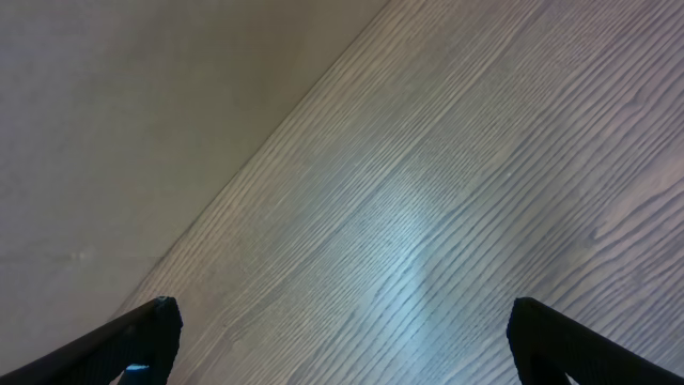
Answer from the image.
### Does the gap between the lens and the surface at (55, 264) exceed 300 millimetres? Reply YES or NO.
YES

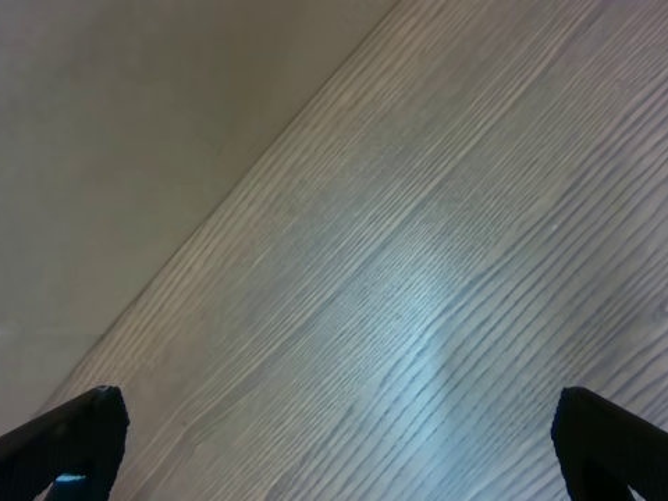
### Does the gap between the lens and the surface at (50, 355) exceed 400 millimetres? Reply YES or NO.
YES

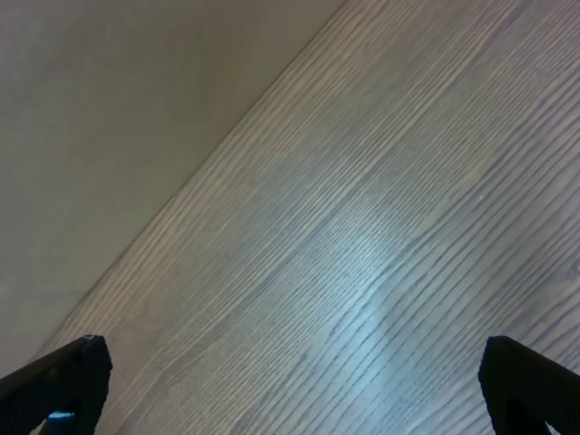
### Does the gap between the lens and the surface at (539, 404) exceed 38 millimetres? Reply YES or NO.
YES

